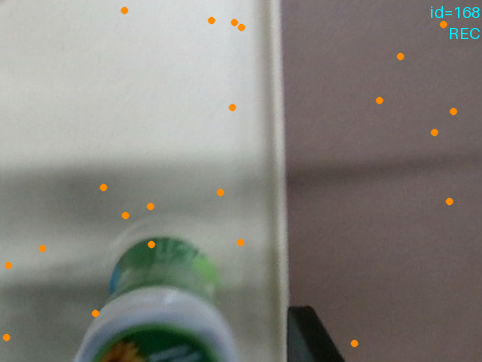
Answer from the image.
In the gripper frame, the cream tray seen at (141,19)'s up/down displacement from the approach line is 10 centimetres up.
